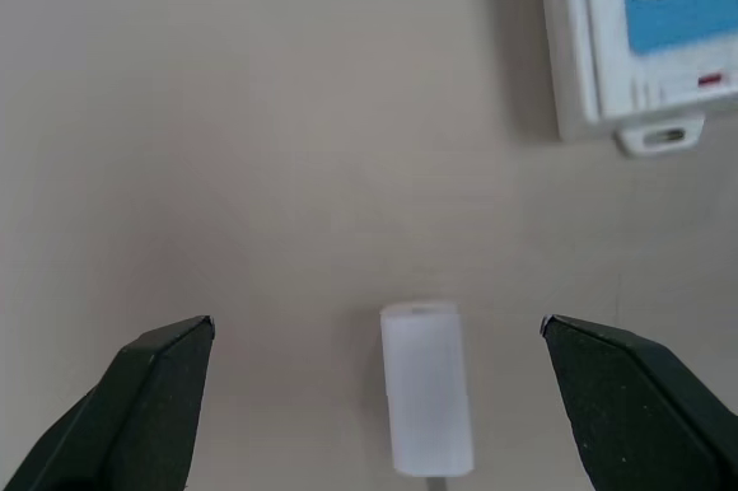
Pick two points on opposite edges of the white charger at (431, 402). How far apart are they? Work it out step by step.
Actual span ≈ 2.3 cm
Endpoints: (388, 407), (469, 398)
Span in the image = sqrt((469 - 388)^2 + (407 - 398)^2) = 81 px
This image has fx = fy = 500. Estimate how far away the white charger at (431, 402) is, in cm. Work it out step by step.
Depth = focal length * actual span / span in the image = 500 * 2.3 / 81 = 14.2 cm
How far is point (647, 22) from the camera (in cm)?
11.7
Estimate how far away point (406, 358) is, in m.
0.146
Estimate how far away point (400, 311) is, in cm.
15.2
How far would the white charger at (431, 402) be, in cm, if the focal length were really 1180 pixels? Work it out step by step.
Depth = focal length * actual span / span in the image = 1180 * 2.3 / 81 = 33.5 cm
